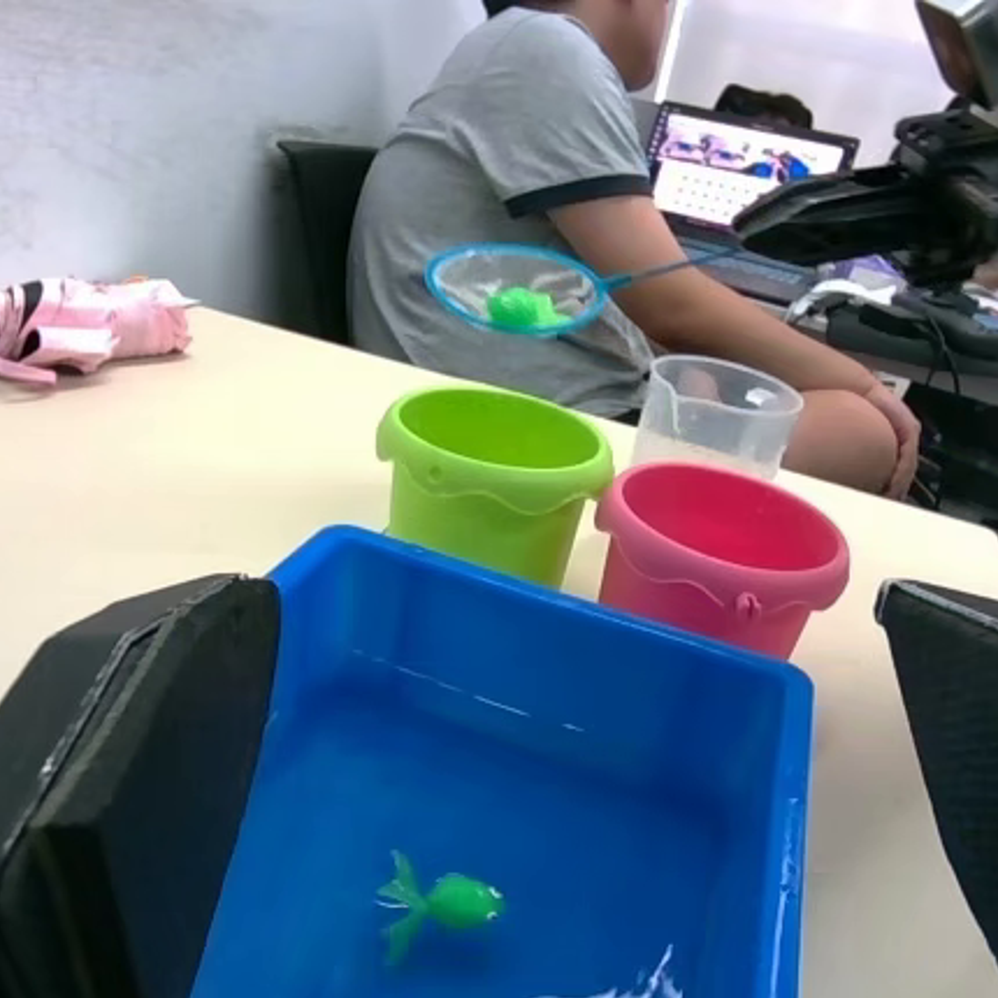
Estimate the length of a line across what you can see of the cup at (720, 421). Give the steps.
Actual span ~ 9.3 cm
Edges: (644, 405), (789, 436)
Apparent span = sqrt((789 - 644)**2 + (436 - 405)**2) = 148 px
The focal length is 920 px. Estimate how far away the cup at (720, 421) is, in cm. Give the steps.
Distance = focal length * actual span / apparent span = 920 * 9.3 / 148 = 57.8 cm
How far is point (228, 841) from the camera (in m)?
0.085
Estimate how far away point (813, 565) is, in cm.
45.7
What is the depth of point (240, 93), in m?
0.897
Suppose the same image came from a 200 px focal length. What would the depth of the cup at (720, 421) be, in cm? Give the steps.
Distance = focal length * actual span / apparent span = 200 * 9.3 / 148 = 12.6 cm
